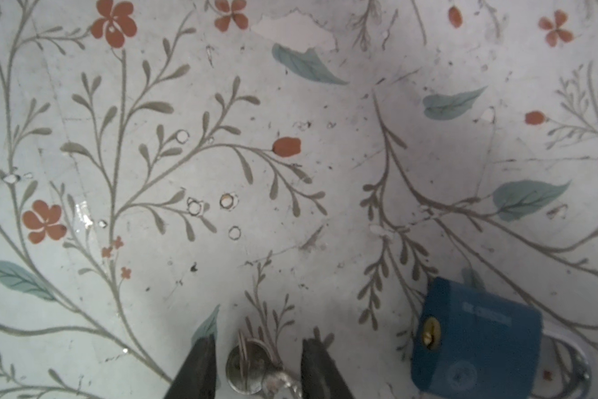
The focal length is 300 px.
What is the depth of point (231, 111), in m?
0.118
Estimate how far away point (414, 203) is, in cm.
11.8
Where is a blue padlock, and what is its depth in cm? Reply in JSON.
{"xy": [475, 357], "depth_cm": 10.2}
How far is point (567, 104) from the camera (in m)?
0.122
